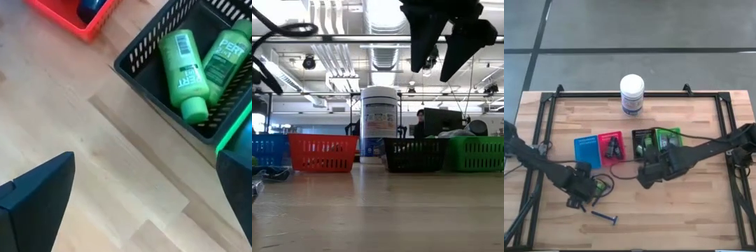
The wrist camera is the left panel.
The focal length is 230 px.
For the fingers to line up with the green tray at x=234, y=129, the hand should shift 7.9 centimeters to the right.
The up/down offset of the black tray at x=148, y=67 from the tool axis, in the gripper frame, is 2.7 centimeters up.
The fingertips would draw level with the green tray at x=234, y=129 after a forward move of 8.7 centimeters.
